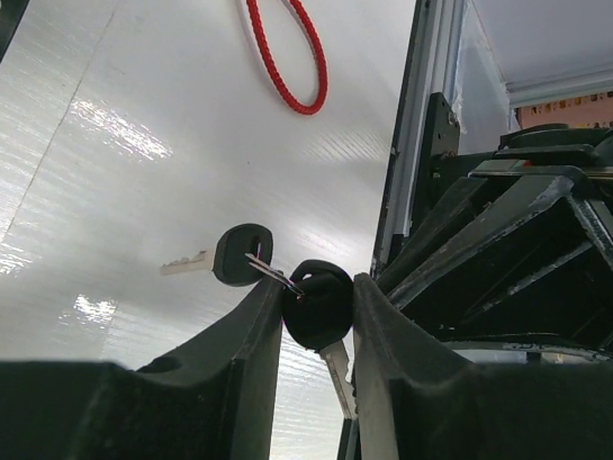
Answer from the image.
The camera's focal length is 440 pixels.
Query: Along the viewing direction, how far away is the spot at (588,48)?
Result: around 608 millimeters
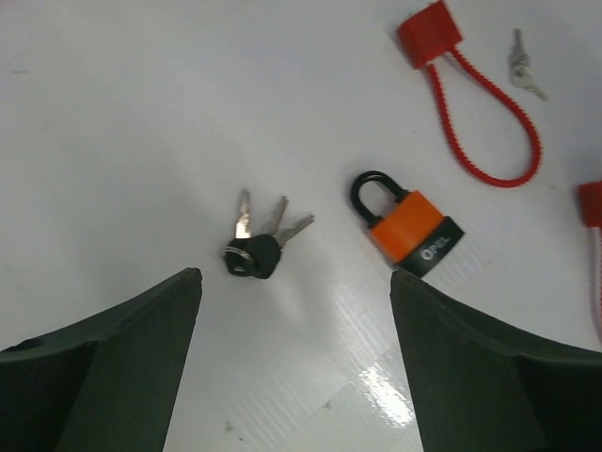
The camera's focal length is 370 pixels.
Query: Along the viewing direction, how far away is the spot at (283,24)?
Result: around 249 millimeters
